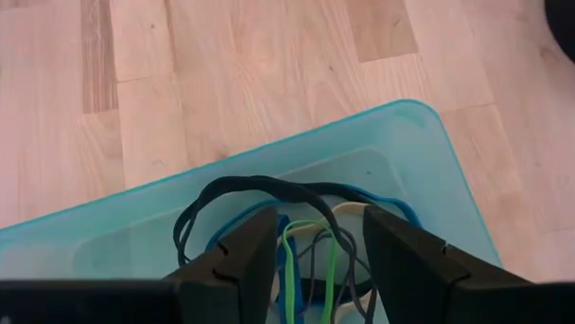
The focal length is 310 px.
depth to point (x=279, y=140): 8.9 inches.
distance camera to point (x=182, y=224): 8.3 inches.
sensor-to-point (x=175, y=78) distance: 9.3 inches.
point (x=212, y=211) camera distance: 8.5 inches.
